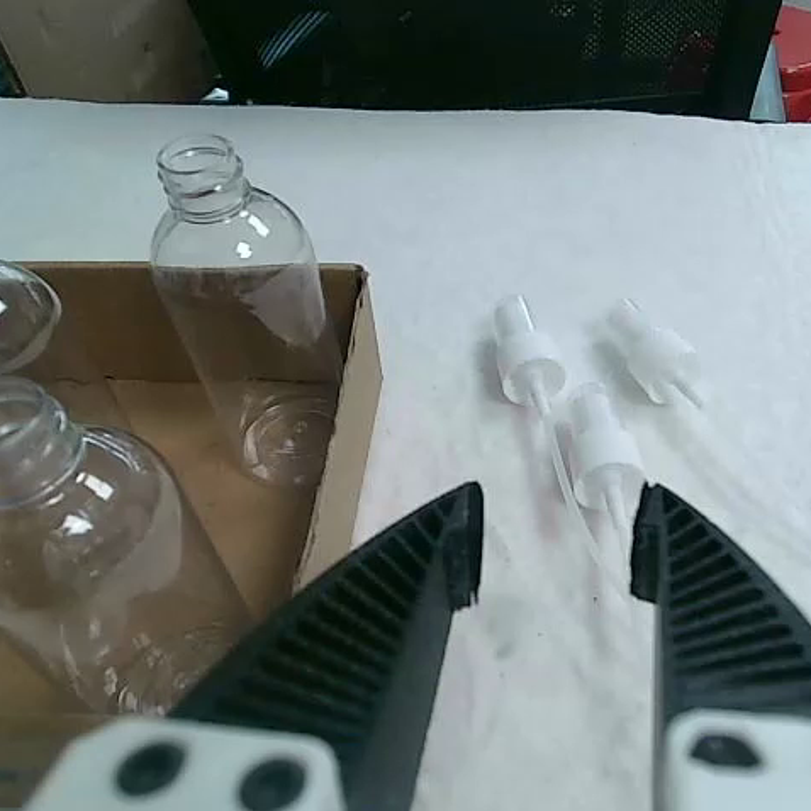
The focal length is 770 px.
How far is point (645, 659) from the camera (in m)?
0.217
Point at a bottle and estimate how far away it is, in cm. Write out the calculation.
Position in the image: (233, 255)
Edge pixels: (184, 340), (318, 278)
Apparent size = √((318 - 184)² + (340 - 278)²) = 148 px
Real size ≈ 4.0 cm
Distance from the camera = focal length · real size / apparent size = 770 · 4.0 / 148 = 20.8 cm
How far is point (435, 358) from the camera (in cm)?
30.9
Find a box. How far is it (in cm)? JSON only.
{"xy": [279, 538], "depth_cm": 24.8}
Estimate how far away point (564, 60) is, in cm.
54.8
